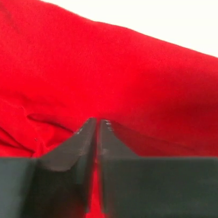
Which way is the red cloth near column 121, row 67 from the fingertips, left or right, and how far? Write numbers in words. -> Right by two centimetres
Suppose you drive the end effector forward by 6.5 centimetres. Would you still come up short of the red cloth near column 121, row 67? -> No
